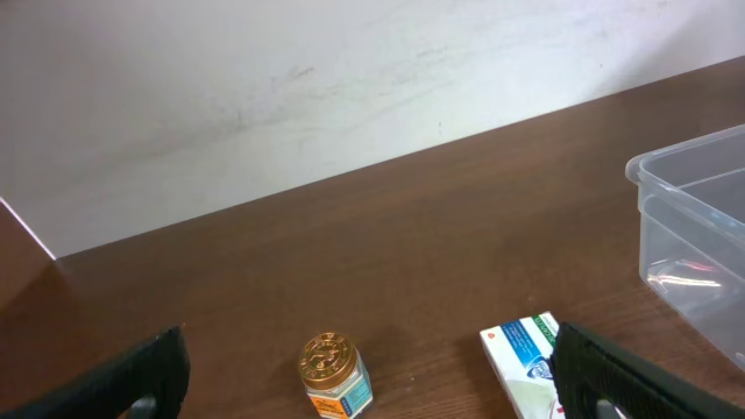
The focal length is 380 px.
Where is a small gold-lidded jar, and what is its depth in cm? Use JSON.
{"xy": [334, 377], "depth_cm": 23.5}
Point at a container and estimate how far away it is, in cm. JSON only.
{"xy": [687, 175], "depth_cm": 27.0}
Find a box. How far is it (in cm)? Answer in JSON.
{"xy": [518, 342], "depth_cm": 24.6}
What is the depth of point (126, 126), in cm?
55.8
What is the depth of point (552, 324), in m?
0.252
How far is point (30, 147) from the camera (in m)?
0.559
